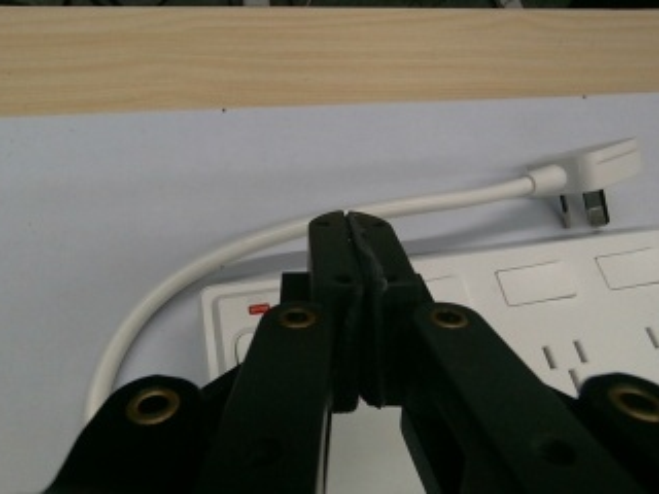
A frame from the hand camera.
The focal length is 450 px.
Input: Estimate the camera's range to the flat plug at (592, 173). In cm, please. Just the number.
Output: 18.4
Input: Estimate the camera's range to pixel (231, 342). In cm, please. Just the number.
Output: 13.8
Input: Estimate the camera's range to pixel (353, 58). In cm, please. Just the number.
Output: 26.8
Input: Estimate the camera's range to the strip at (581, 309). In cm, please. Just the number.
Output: 16.4
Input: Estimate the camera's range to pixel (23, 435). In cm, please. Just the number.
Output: 14.0
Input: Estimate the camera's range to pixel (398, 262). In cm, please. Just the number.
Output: 8.9
